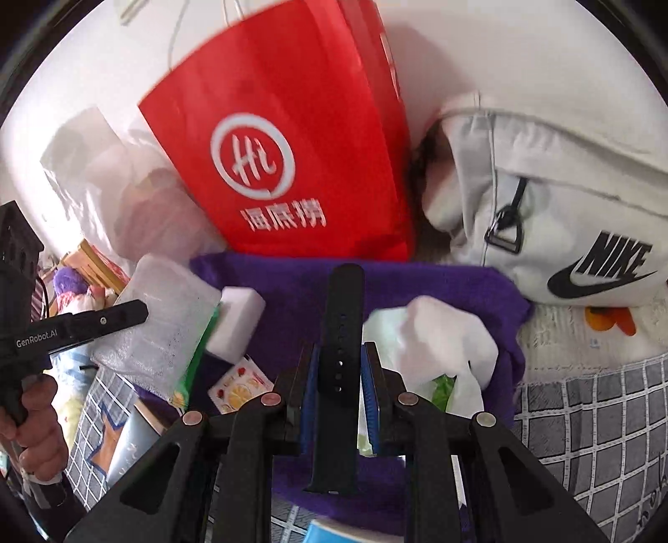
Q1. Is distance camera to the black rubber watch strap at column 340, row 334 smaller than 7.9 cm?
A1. no

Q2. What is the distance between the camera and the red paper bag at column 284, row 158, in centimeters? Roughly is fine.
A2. around 18 cm

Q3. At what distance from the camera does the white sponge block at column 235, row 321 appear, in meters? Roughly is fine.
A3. around 0.24 m

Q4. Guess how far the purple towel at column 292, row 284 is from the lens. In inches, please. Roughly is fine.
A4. around 11 in

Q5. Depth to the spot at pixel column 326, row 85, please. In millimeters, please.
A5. around 131 mm

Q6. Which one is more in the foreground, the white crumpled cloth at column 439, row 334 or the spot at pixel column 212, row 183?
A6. the white crumpled cloth at column 439, row 334

